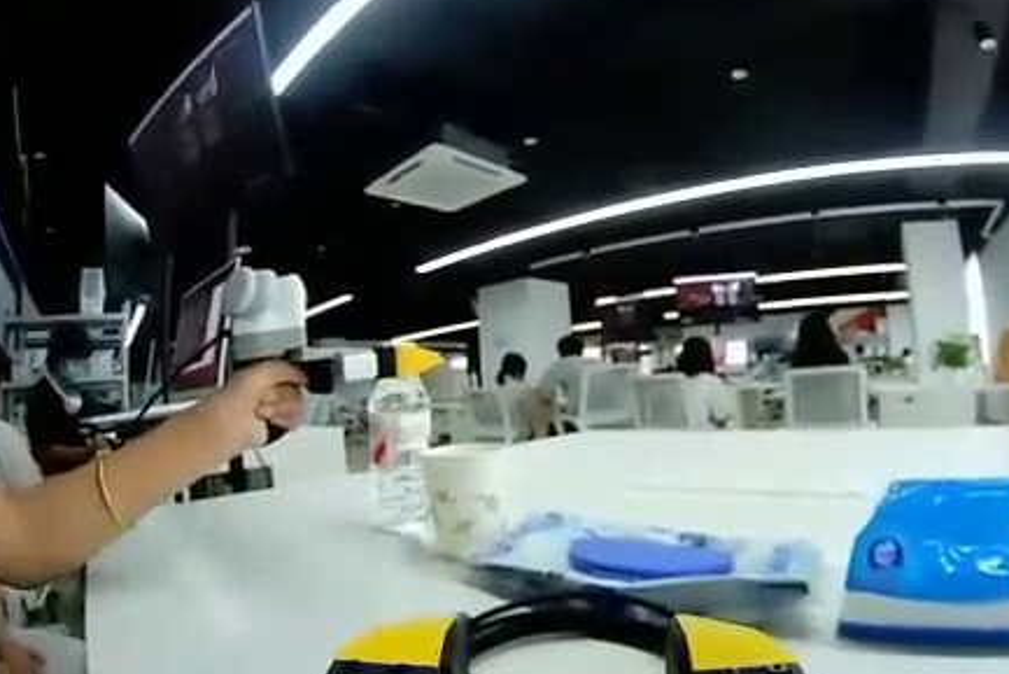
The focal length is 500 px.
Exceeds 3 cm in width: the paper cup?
Yep.
